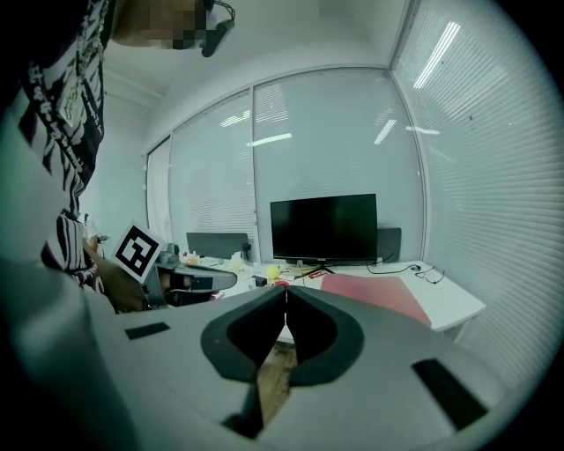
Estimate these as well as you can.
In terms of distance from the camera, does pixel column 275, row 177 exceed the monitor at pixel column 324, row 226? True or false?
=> True
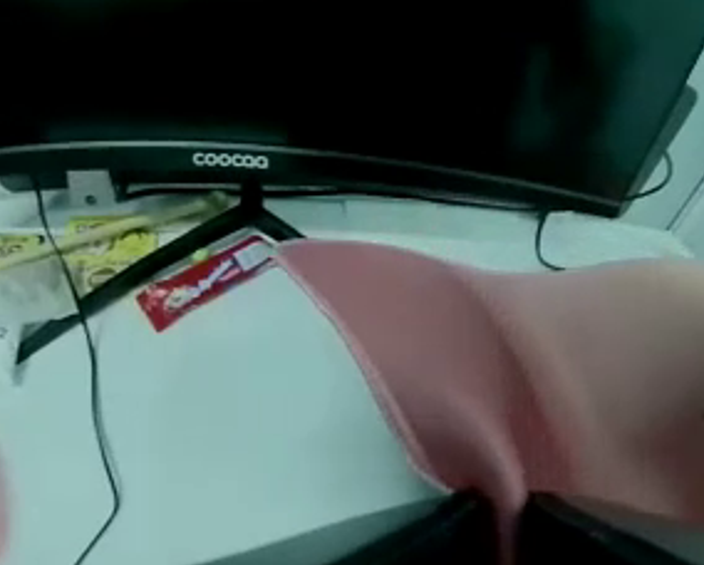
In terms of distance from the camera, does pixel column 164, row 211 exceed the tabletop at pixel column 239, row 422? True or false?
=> True
